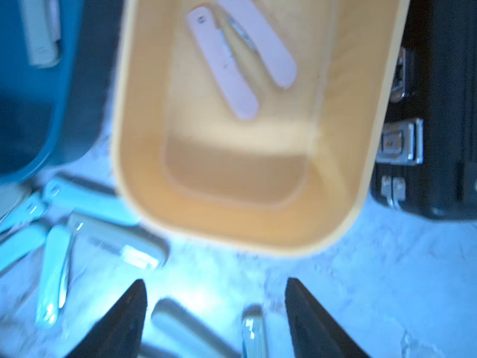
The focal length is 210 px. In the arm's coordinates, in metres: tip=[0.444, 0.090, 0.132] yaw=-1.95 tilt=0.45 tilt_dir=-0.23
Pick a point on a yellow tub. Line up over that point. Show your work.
Yellow tub: at (261, 184)
Where the gripper would land: (226, 226)
Gap right in the picture ≈ 0.032 m
Gap up in the picture ≈ 0.039 m
Picture right, in the arm's axes = (cos(yaw), sin(yaw)) = (cos(-1.95), sin(-1.95)) = (-0.370, -0.929)
Picture up, in the arm's axes = (-sin(yaw), cos(yaw)) = (0.929, -0.370)
Move = gap right × picture right + gap up × picture up = 0.032 × (-0.370, -0.929) + 0.039 × (0.929, -0.370) = (0.024, -0.044) m
New position = tip + move = (0.444, 0.090) + (0.024, -0.044) = (0.468, 0.046) m
Length of the move = √(0.024² + (-0.044)²) = 0.050 m
Lined up before moving (within 0.02 m)? 0.050 ≥ 0.02, so no
